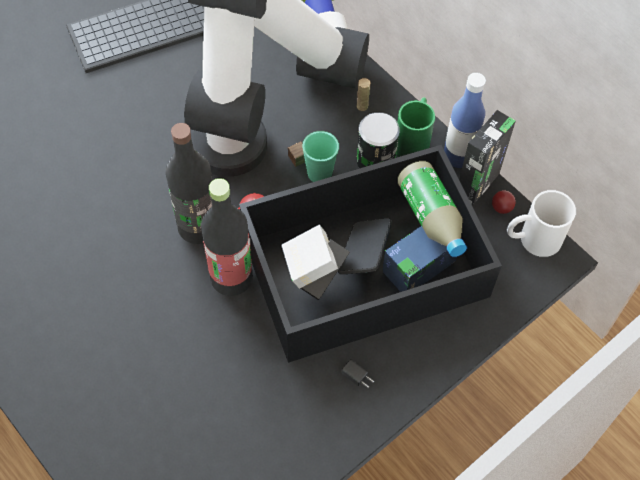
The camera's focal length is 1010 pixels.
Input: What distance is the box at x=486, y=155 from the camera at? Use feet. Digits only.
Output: 5.7
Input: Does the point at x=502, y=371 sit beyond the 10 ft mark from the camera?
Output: nope
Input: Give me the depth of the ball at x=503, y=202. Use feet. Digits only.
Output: 6.0
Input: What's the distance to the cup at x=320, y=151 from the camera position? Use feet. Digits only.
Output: 6.2
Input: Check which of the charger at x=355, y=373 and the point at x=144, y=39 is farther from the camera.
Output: point at x=144, y=39
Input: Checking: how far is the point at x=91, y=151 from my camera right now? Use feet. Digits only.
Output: 6.3
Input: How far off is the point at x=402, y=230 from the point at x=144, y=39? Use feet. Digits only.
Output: 2.2
